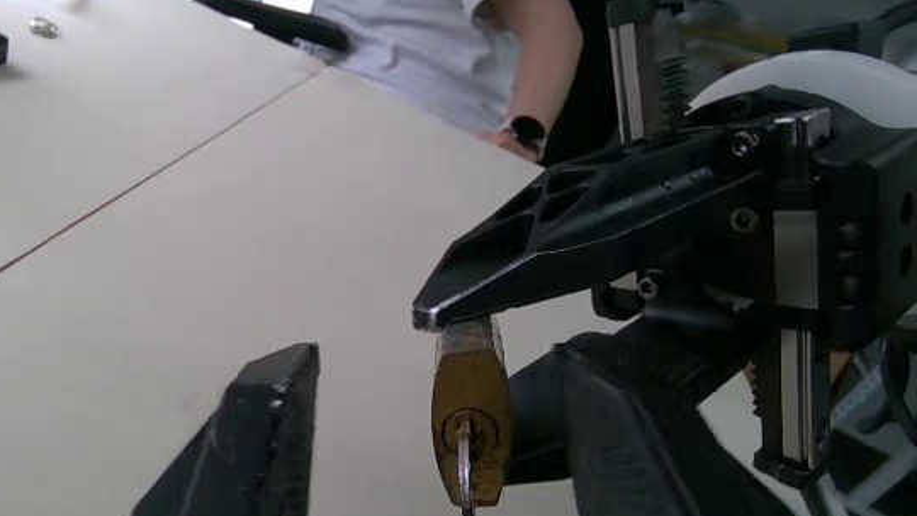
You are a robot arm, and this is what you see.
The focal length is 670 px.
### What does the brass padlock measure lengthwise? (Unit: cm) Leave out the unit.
3.1

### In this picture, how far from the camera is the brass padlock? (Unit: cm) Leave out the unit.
10.5

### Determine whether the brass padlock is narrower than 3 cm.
yes

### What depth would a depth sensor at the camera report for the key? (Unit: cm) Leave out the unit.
10.7

